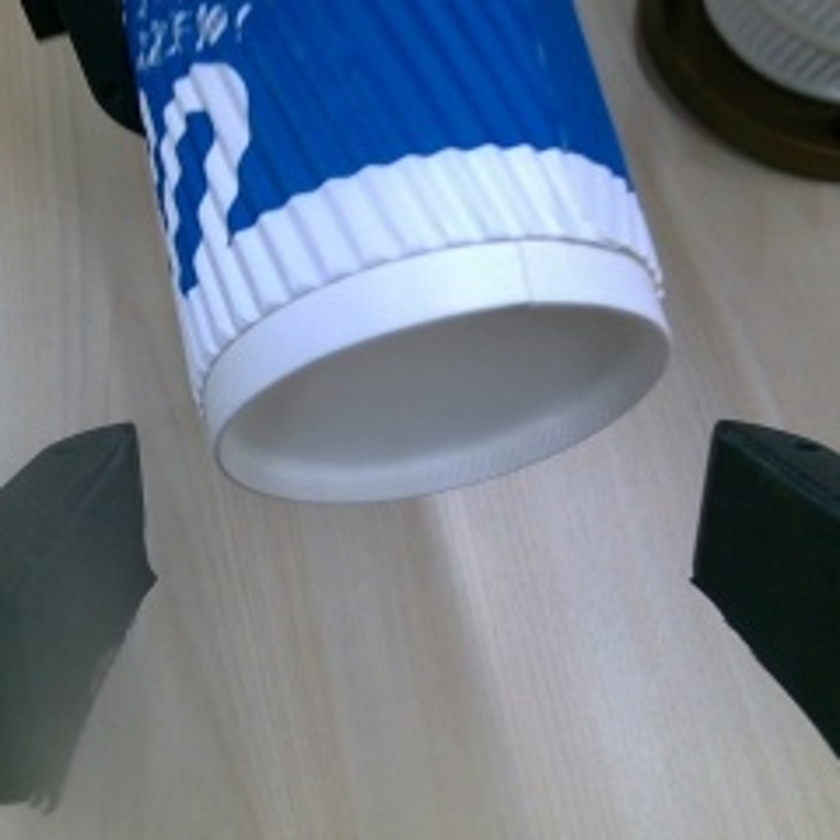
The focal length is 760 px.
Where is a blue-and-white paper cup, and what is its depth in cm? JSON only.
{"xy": [418, 285], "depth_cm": 7.4}
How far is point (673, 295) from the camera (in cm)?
20.0
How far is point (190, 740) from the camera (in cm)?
17.3
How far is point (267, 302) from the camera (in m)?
0.080
